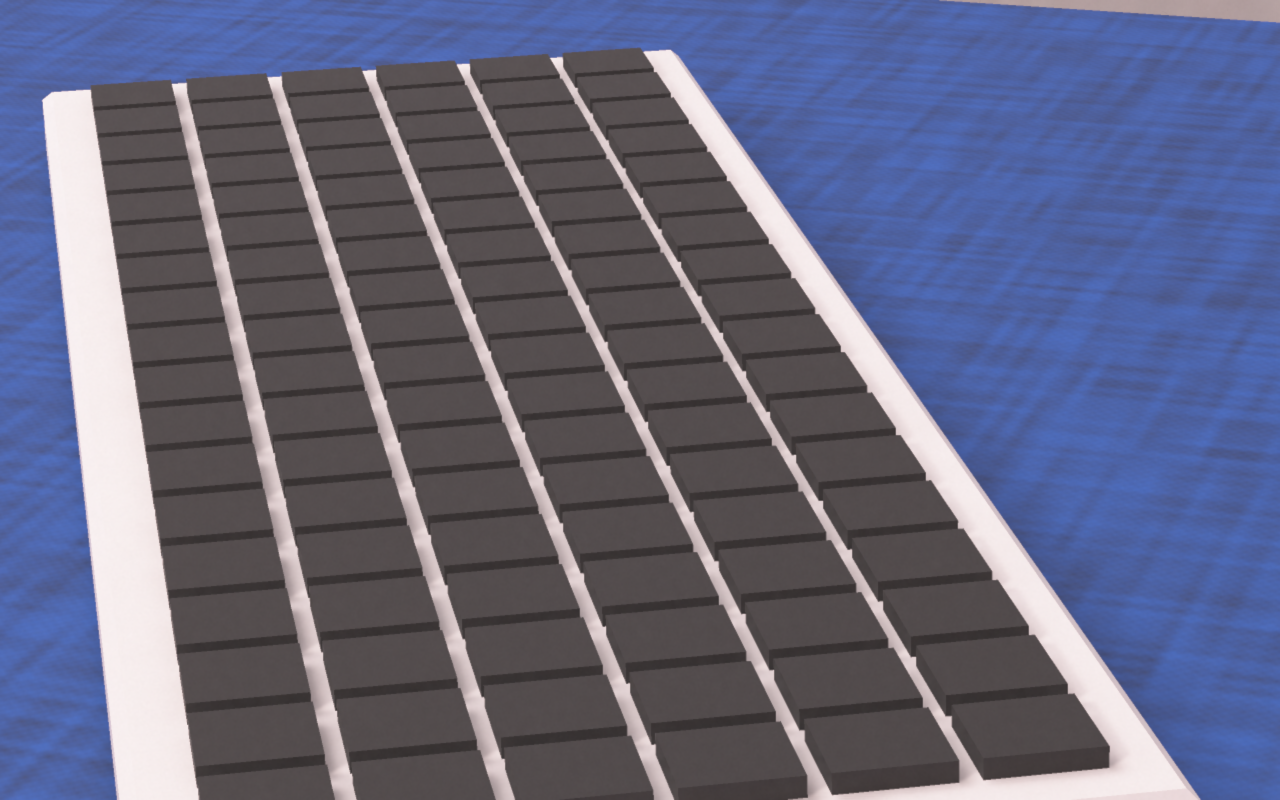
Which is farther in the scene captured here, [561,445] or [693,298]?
[693,298]

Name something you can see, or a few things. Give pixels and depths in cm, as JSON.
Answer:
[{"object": "keyboard", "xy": [525, 464], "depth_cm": 58.6}]

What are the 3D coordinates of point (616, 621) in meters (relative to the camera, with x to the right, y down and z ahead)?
(-0.003, 0.029, 0.522)

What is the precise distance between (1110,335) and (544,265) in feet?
0.323

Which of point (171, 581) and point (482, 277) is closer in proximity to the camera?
point (171, 581)

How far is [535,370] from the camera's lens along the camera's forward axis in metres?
0.616

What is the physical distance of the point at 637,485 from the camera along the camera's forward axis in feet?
1.865

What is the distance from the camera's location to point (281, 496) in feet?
1.890

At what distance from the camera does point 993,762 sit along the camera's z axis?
0.481m

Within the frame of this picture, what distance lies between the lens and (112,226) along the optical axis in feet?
2.269

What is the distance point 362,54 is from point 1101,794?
42.1cm

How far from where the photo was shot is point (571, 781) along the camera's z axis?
0.477 m

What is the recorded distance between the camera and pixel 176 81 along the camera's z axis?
33.25 inches

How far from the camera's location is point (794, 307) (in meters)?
0.641

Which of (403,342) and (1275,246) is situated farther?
(1275,246)

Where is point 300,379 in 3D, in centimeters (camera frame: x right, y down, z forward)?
(-5.3, -0.3, 61.5)

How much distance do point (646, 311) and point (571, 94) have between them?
13.2cm

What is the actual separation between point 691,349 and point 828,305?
0.037 meters
